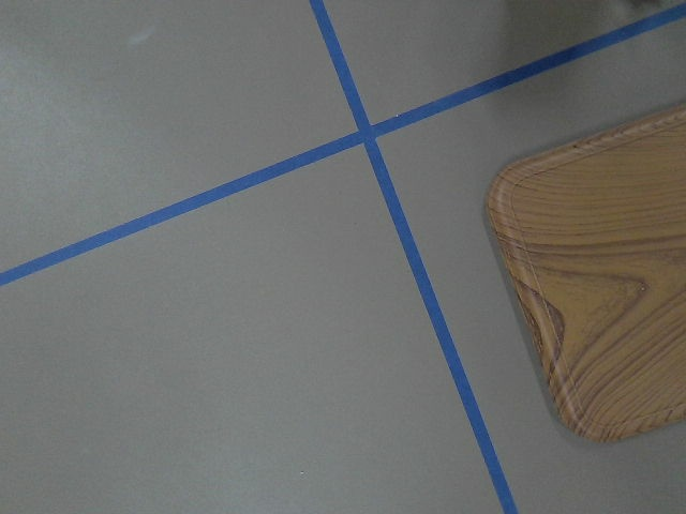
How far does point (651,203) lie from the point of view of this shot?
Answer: 356 mm
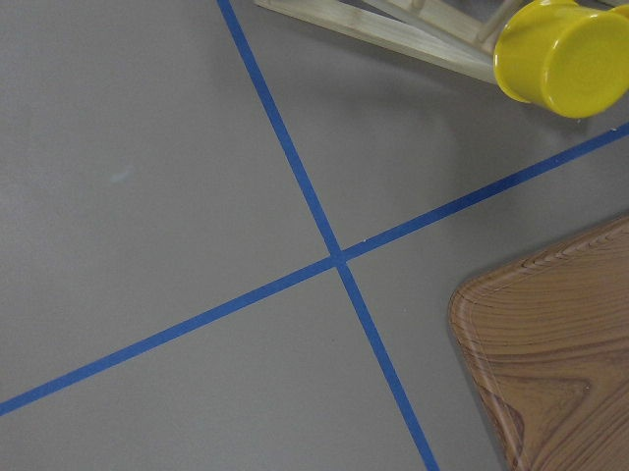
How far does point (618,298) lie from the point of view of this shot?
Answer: 377 mm
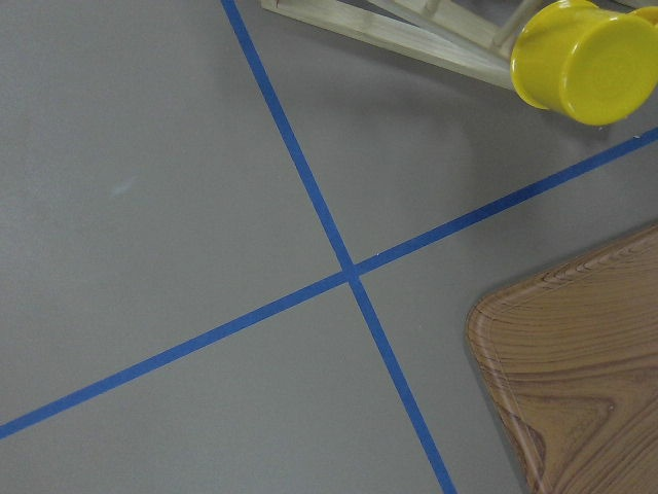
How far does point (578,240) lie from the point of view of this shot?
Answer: 393 mm
